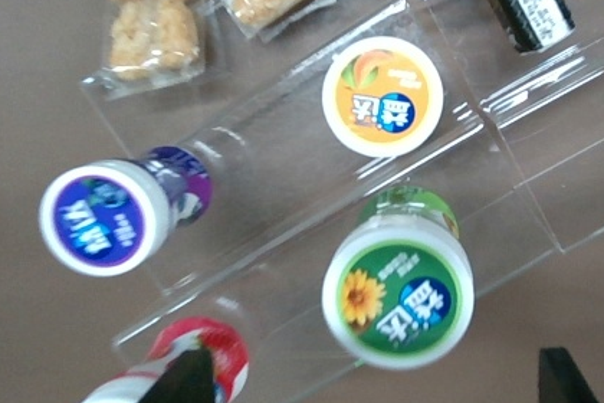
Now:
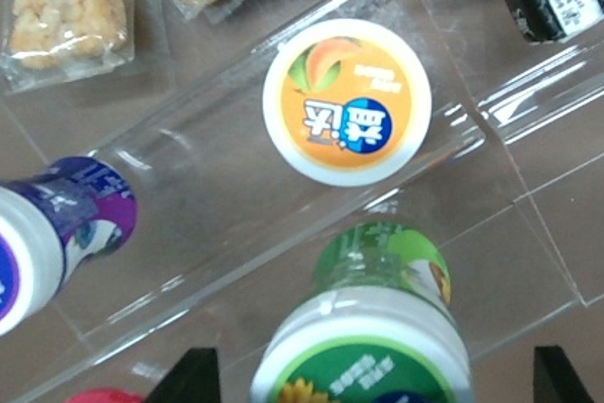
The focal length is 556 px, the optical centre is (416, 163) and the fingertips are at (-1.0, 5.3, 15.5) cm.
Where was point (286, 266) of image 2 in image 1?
[332, 226]
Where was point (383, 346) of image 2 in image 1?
[413, 246]
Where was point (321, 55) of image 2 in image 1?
[364, 62]
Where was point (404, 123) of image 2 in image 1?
[424, 110]
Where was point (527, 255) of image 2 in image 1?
[516, 213]
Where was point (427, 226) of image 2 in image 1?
[441, 194]
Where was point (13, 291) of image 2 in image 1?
[141, 236]
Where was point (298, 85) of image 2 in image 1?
[348, 84]
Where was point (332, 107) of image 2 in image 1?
[372, 99]
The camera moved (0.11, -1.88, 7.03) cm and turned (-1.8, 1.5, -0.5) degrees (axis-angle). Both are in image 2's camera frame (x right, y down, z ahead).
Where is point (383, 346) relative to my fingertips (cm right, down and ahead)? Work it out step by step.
Match in image 1: (413, 246)
Lens distortion: small
Corrected for the turn = (413, 246) rotated by (1.8, -1.5, 0.5) degrees = (398, 228)
Shift in y = 228 - 346 = -118 px
Pixels from centre = 228 - 163 = 65 px
Depth = (focal length × move down - pixels from centre × move ahead) / shift = (556 × (-1.88) - 65 × 7.03) / (-118) = (-1045.28 - 456.95) / (-118) = -1502.23 / (-118) = 12.7 cm
Right of the camera = (x - centre x) × depth / focal length = (383 - 416) × 12.7 / 556 = -0.8 cm
Down from the camera = (y - centre y) × depth / focal length = (346 - 163) × 12.7 / 556 = 4.2 cm
From the fingertips = (right, down, depth) - fingertips = (-0.8, 4.2, 12.7) - (-1.0, 5.3, 15.5) = (0.2, -1.1, -2.8) cm
Between the fingers? maybe
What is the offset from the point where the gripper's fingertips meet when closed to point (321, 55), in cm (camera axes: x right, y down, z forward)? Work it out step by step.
Match in image 1: (364, 62)
Lens distortion: small
Corrected for the turn = (364, 62) rotated by (1.8, -1.5, 0.5) degrees = (350, 43)
Shift in x = 350 - 321 = 29 px
Pixels from centre = 350 - 416 = -66 px
Depth = (focal length × move right - pixels from centre × move ahead) / shift = (556 × 0.11 - (-66) × 7.03) / 29 = (61.16 - (-463.98)) / 29 = 525.14 / 29 = 18.1 cm
Right of the camera = (x - centre x) × depth / focal length = (321 - 416) × 18.1 / 556 = -3.1 cm
Down from the camera = (y - centre y) × depth / focal length = (55 - 163) × 18.1 / 556 = -3.5 cm
From the fingertips = (right, down, depth) - fingertips = (-3.1, -3.5, 18.1) - (-1.0, 5.3, 15.5) = (-2.1, -8.8, 2.6) cm
Between the fingers? no
